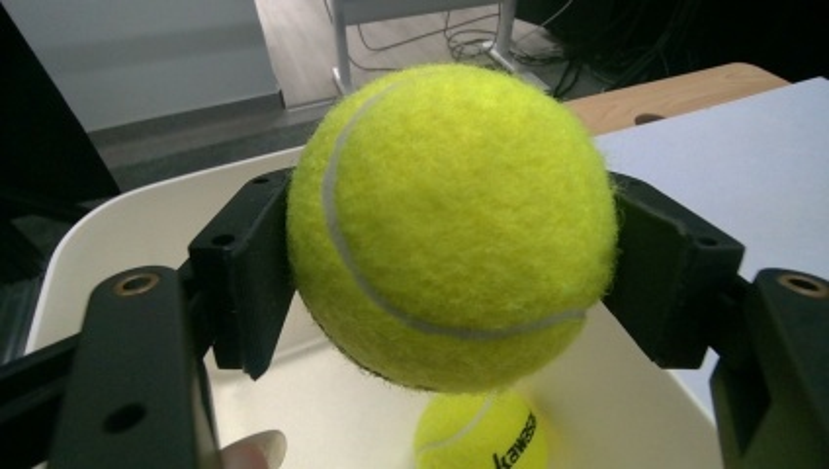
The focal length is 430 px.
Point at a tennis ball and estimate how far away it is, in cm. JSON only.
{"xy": [452, 215], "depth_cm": 7.7}
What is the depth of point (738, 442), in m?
0.067
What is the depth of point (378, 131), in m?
0.081
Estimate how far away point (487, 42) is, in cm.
218.9
